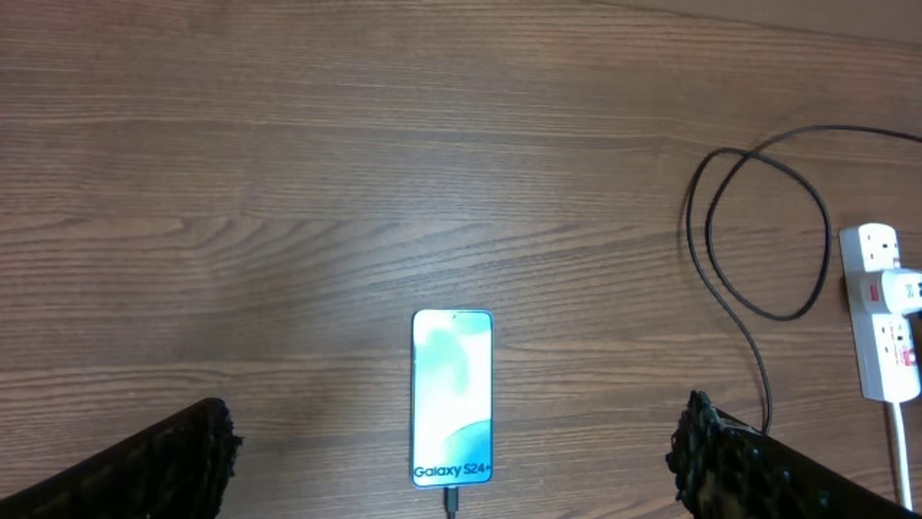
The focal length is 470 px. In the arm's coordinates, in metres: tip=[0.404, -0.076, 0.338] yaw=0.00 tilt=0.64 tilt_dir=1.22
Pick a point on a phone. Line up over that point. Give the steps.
Phone: pixel (453, 332)
Where the gripper would land: (365, 347)
Error right in the image: about 0.080 m
Error up in the image: about 0.015 m
Image right, in the arm's axes = (cos(yaw), sin(yaw)) = (cos(0.00), sin(0.00)) = (1.000, 0.000)
Image up, in the arm's axes = (-sin(yaw), cos(yaw)) = (0.000, 1.000)
Move = error right * image right + error up * image up = 0.080 * (1.000, 0.000) + 0.015 * (0.000, 1.000) = (0.080, 0.015) m
Goal = tip + move = (0.404, -0.076) + (0.080, 0.015) = (0.484, -0.061) m
Distance to move = sqrt(0.080^2 + 0.015^2) = 0.081 m
Lined up already (within 0.02 m)? 0.081 >= 0.02, so no
